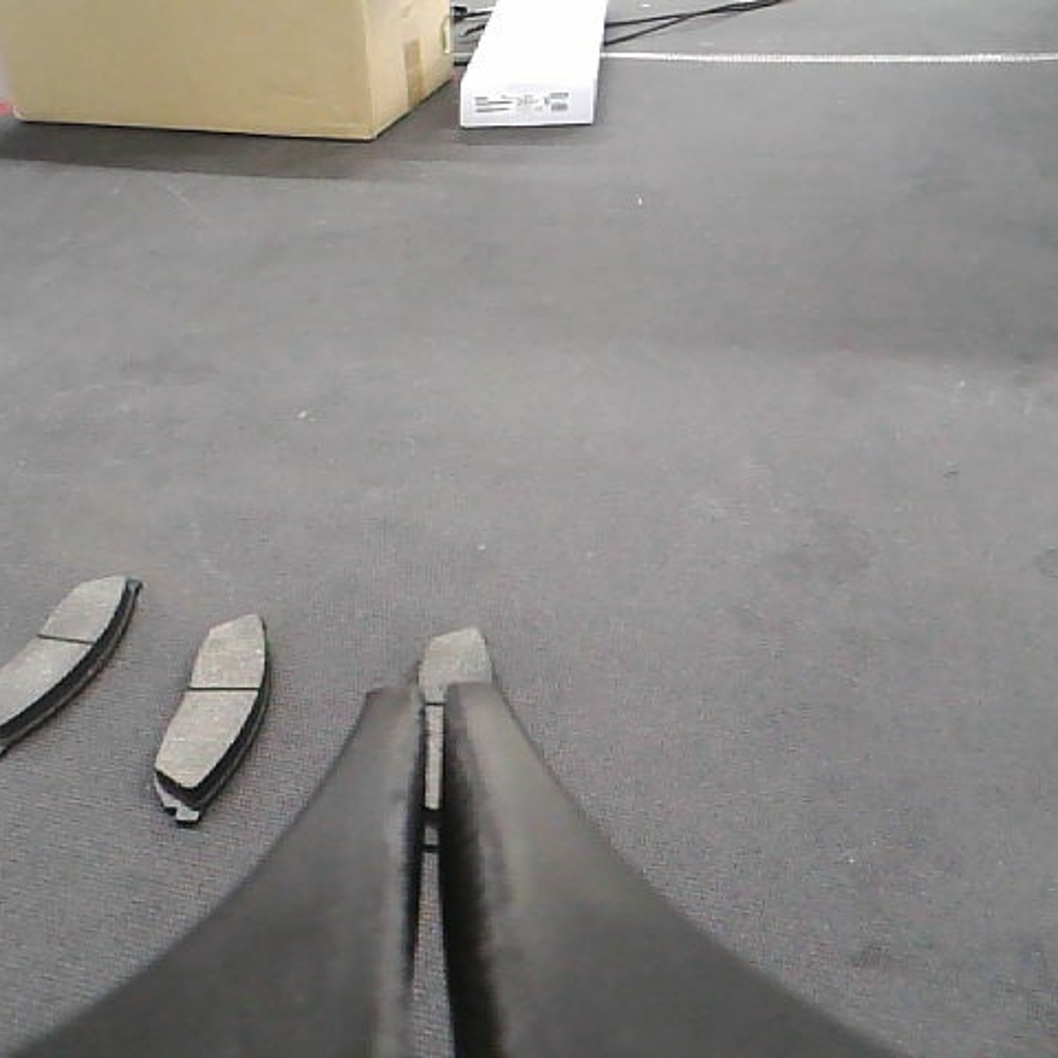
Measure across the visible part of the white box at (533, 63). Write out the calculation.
Real span ≈ 13.8 cm
Edge pixels: (470, 63), (598, 63)
Span in pixels = 598 − 470 = 128 px
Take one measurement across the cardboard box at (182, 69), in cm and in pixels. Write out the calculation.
Real span ≈ 50.6 cm
Edge pixels: (5, 69), (450, 69)
Span in pixels = 450 − 5 = 445 px
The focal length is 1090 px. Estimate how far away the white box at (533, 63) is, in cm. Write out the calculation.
Distance from the camera = focal length × real span / span in pixels = 1090 × 13.8 / 128 = 117.5 cm
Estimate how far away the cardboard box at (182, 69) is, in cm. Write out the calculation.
Distance from the camera = focal length × real span / span in pixels = 1090 × 50.6 / 445 = 123.9 cm
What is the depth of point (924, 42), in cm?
129.0
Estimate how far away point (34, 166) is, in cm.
115.6
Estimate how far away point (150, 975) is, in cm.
7.3
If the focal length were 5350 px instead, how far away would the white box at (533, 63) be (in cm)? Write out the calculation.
Distance from the camera = focal length × real span / span in pixels = 5350 × 13.8 / 128 = 576.8 cm
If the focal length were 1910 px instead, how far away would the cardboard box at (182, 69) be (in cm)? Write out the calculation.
Distance from the camera = focal length × real span / span in pixels = 1910 × 50.6 / 445 = 217.2 cm
